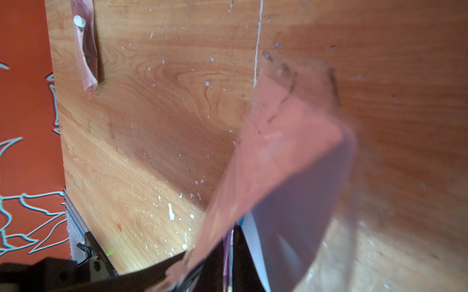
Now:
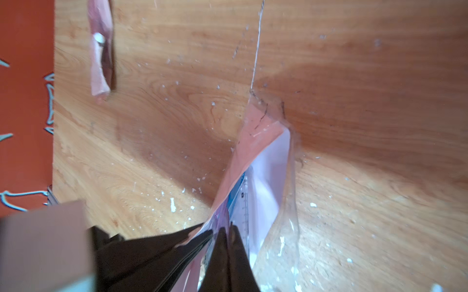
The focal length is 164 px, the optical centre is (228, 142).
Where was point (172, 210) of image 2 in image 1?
[171, 218]
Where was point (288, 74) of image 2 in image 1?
[313, 21]
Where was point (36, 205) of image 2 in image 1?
[54, 205]
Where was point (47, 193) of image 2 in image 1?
[63, 193]
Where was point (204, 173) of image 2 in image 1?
[202, 175]
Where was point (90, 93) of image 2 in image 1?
[82, 88]
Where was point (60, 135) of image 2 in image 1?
[65, 135]
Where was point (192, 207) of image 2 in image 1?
[192, 216]
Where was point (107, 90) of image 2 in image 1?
[94, 82]
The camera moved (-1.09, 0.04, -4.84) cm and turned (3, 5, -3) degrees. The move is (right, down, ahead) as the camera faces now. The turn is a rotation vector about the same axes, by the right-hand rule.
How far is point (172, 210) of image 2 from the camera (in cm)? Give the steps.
In image 1: (171, 218)
Lens distortion: small, but non-square pixels can throw off triangulation
Estimated depth ≈ 23.8 cm
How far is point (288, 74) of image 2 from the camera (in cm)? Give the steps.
In image 1: (313, 21)
Lens distortion: small, but non-square pixels can throw off triangulation
Estimated depth ≈ 14.9 cm
